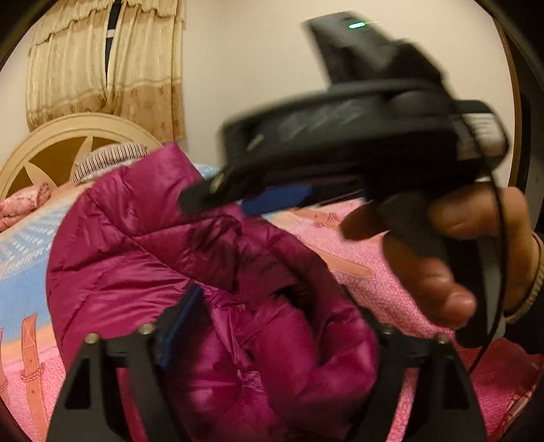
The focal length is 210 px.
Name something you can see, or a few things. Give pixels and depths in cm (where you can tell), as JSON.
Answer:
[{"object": "bare wall", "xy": [258, 68], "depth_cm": 103.4}, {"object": "magenta quilted puffer jacket", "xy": [153, 245]}]

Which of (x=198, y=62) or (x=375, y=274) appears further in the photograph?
(x=198, y=62)

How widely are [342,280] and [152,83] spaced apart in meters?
1.721

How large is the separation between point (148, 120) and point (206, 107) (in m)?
0.457

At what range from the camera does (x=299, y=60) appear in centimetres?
89.3

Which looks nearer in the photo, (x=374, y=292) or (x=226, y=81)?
(x=374, y=292)

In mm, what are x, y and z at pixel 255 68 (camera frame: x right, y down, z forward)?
(-77, -1040, 1046)

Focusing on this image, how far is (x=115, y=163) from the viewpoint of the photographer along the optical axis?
0.973 meters

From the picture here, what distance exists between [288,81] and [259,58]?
11.10 inches

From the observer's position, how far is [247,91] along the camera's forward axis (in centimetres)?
116.0

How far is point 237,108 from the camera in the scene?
49.41 inches

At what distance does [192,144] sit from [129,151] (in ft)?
1.968

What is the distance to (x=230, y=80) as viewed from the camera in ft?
3.821

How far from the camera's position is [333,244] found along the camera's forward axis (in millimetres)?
362

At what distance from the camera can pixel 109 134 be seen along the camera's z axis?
3.376ft

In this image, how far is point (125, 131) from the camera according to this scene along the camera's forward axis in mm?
1108

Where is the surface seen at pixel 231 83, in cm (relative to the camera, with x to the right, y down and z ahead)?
(-25.2, -102.0, 117.7)
